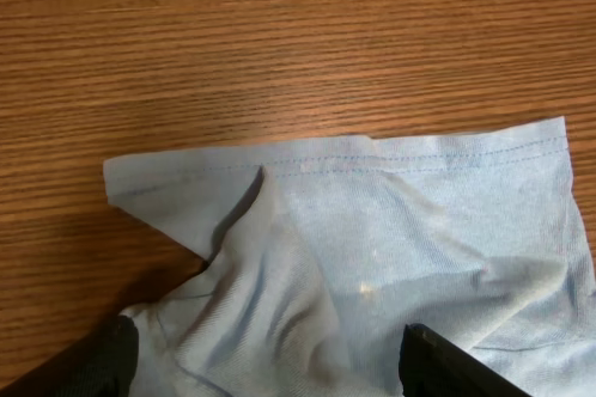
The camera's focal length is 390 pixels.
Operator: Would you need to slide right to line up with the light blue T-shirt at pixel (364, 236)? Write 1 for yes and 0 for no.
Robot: 1
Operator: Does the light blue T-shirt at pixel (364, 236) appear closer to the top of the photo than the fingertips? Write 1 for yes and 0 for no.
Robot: 1
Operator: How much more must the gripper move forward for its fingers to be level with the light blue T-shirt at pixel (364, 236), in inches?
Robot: 2.9
